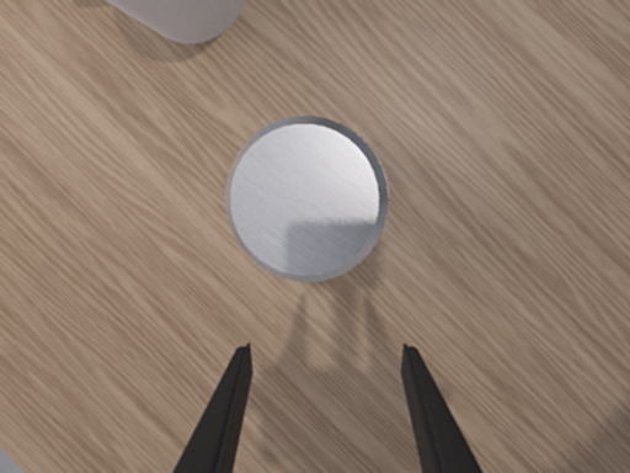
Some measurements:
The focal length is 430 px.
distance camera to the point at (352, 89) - 28.3 centimetres.
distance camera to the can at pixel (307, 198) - 18.7 centimetres.
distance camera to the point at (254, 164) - 18.9 centimetres.
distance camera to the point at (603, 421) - 28.6 centimetres.
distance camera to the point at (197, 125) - 30.4 centimetres.
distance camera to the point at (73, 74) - 31.5 centimetres.
